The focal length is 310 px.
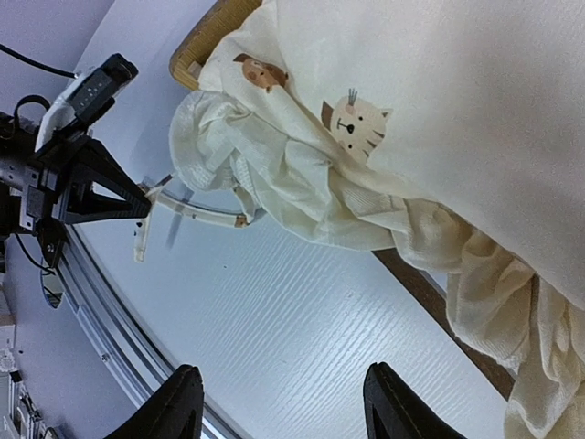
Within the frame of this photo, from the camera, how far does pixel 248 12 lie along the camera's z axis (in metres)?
0.173

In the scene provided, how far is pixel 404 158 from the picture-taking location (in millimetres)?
97

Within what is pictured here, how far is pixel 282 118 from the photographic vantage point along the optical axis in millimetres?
134

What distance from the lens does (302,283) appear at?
25.2cm

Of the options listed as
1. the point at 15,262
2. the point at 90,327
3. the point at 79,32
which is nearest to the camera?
the point at 90,327

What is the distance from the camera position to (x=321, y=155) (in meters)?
0.123

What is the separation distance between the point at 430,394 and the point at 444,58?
23.2 centimetres

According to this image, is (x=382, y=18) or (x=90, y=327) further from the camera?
(x=90, y=327)

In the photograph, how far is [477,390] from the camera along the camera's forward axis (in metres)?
0.187

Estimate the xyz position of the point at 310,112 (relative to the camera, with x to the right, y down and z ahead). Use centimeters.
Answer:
(1.0, -4.7, 13.0)

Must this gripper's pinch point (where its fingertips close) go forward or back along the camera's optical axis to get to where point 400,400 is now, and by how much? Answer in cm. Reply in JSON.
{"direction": "back", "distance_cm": 2.5}

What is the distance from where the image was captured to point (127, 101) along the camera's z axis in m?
0.364

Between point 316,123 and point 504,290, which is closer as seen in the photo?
point 504,290

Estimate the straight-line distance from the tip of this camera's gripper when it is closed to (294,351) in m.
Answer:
0.168

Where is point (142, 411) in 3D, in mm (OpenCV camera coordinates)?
(-37, 48, 64)

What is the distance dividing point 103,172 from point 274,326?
0.191 meters

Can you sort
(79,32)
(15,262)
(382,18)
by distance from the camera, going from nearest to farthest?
(382,18) → (79,32) → (15,262)

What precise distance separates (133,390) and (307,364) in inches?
9.10

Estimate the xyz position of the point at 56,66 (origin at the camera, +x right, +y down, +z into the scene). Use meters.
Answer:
(-0.439, -0.294, 0.439)

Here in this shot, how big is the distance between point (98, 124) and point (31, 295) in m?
0.367

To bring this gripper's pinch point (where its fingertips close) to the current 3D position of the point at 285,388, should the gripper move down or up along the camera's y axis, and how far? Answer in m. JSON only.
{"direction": "down", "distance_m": 0.097}

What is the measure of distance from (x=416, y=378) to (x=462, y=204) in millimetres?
182

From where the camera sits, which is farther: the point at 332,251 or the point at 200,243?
the point at 200,243

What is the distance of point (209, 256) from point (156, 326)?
11.3 centimetres

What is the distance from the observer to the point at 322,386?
9.41 inches

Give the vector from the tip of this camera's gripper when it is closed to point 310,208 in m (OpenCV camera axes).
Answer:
(0.011, -0.057, 0.037)

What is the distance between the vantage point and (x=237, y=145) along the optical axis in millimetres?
140
